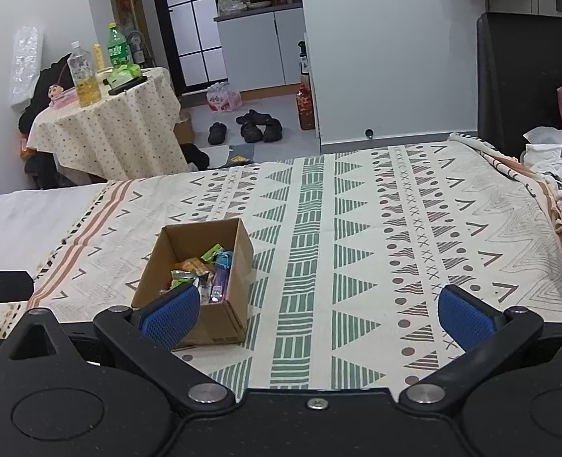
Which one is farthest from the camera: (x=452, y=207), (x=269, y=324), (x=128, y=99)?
(x=128, y=99)

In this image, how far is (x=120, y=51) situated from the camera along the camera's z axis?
1168 mm

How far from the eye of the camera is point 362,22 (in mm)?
1511

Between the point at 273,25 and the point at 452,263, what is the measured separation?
8.582 ft

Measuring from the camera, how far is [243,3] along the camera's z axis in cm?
260.8

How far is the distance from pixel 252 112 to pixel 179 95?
1588 millimetres

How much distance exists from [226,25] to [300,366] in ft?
9.246

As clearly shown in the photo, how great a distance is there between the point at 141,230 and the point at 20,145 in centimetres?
137.9

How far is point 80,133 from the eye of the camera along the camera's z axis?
1.064 m

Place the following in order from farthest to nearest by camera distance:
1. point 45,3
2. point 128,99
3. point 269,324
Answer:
point 45,3 → point 128,99 → point 269,324

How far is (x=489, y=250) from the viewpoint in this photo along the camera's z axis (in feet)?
1.825

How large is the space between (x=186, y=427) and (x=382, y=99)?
6.214 feet

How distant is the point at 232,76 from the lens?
2.885m

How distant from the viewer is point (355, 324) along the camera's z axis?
513mm

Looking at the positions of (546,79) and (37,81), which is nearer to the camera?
(546,79)

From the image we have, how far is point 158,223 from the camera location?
861 millimetres

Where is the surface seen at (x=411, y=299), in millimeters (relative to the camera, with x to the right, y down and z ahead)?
(191, 109, 523)

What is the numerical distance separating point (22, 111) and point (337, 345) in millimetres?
1971

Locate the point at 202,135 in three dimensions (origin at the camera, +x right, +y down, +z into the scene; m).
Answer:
(-0.553, -0.638, 2.488)

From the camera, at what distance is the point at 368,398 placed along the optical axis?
5.8cm

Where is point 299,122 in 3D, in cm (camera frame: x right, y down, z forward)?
(11.3, -69.0, 234.7)

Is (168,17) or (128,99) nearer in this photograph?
(128,99)

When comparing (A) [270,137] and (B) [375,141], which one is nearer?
(B) [375,141]
